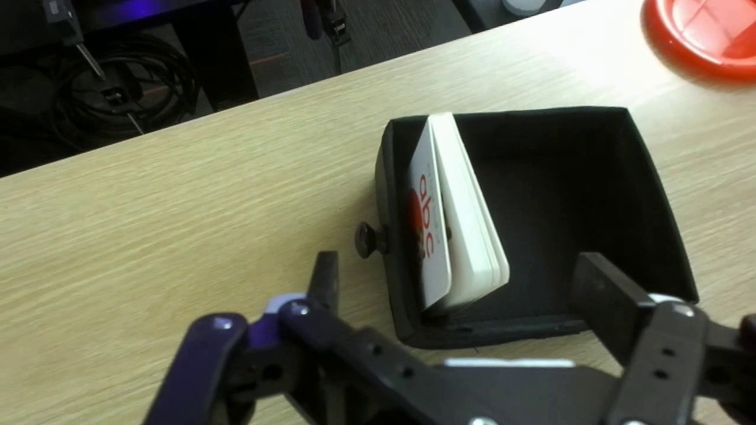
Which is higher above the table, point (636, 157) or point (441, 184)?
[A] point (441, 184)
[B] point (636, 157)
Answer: A
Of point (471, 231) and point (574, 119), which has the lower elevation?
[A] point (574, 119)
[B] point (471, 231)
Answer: A
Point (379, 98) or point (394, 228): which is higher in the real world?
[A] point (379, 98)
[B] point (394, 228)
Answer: B
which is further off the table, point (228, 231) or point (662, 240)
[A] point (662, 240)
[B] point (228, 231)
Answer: A
